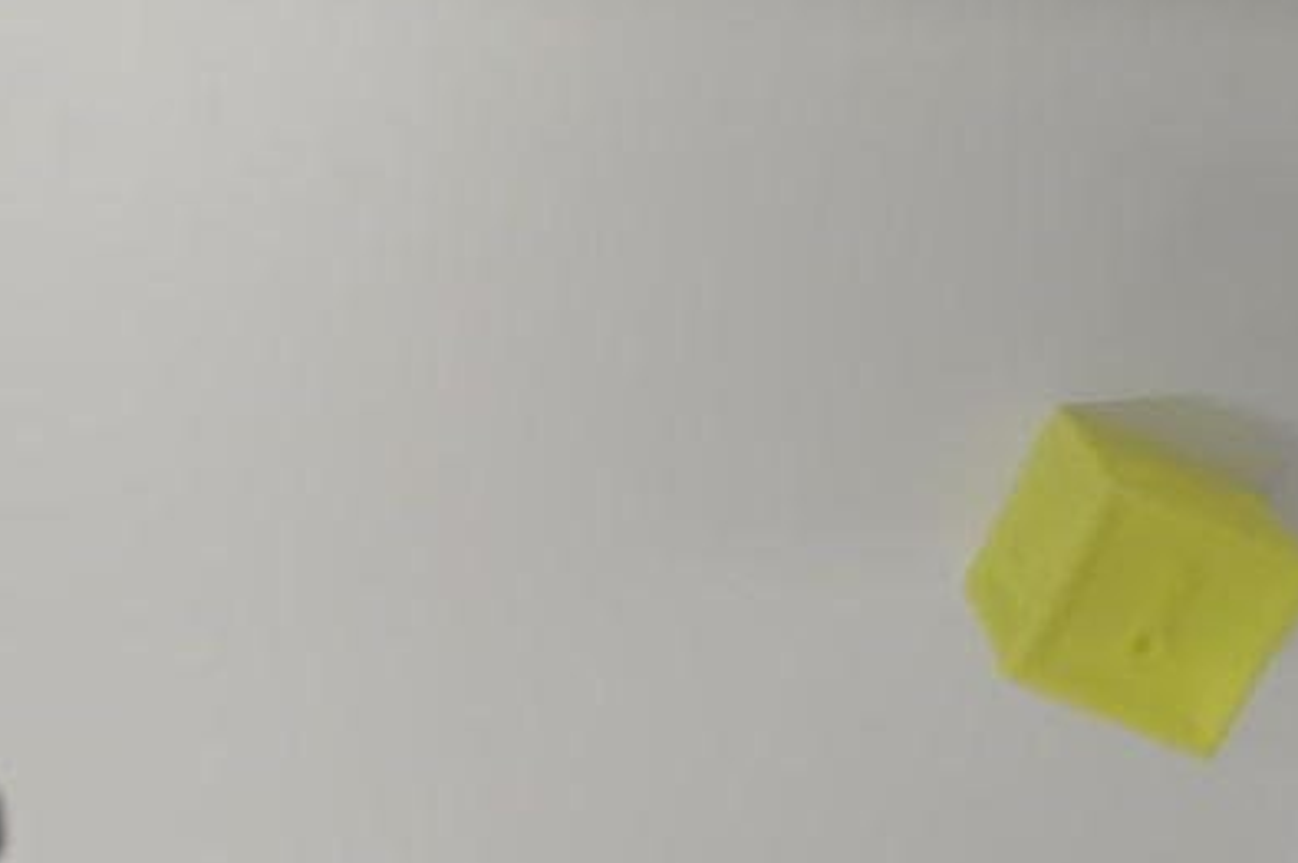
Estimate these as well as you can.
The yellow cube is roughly 3 inches across.
